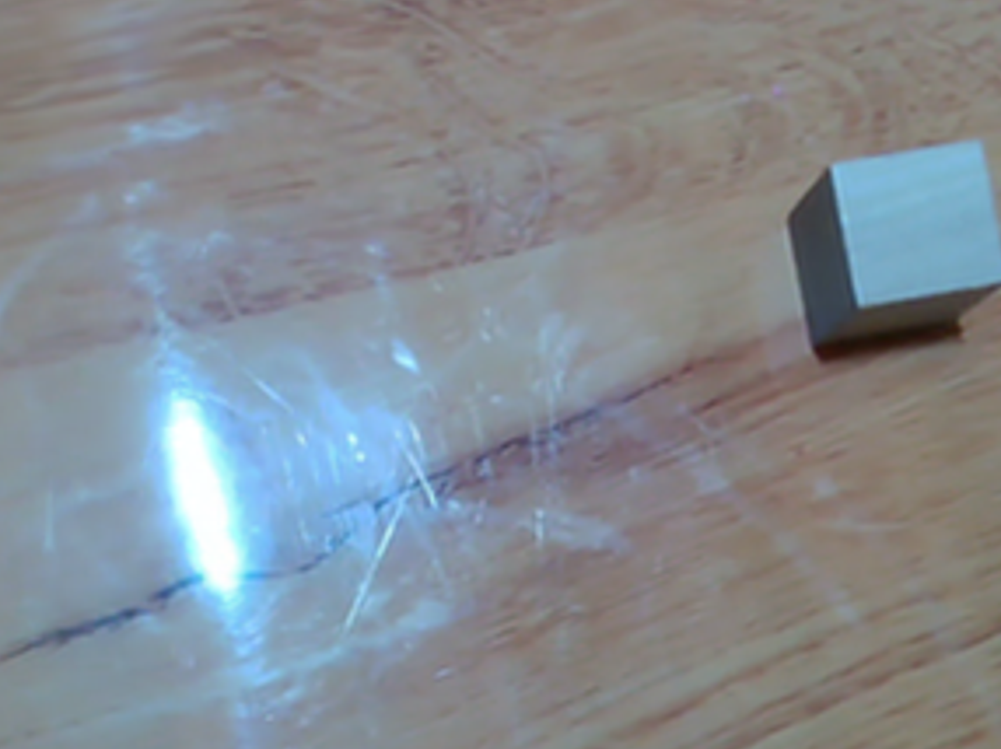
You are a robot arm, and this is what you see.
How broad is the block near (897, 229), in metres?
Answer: About 0.040 metres.
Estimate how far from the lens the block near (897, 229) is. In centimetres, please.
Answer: About 30.9 centimetres.
